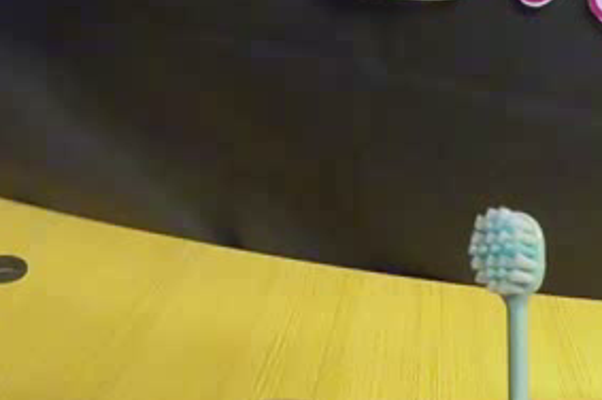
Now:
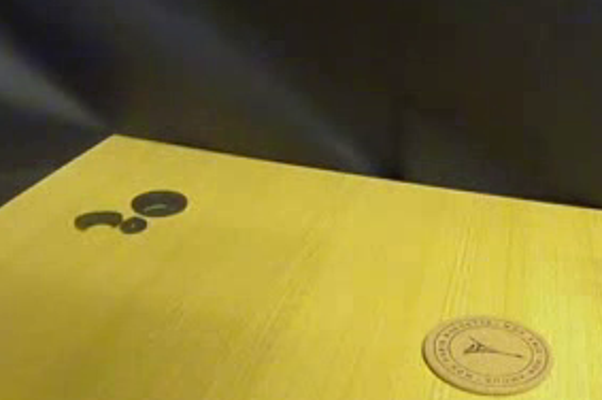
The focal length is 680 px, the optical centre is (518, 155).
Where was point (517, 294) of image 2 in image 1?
[330, 377]
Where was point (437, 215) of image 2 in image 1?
[260, 287]
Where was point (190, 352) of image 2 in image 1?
out of view
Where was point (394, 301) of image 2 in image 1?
[202, 381]
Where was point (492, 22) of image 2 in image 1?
[307, 99]
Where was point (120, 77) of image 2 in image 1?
out of view
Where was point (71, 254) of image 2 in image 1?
out of view
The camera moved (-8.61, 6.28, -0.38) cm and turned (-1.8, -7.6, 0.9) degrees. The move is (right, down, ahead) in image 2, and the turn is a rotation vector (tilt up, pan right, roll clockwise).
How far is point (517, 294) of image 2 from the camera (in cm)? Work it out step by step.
Match in image 1: (330, 377)
Lens distortion: too large to triangulate
Depth by eye ≈ 55.2 cm
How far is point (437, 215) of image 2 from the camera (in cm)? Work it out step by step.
Match in image 1: (260, 287)
Lens distortion: too large to triangulate
Depth by eye ≈ 66.0 cm
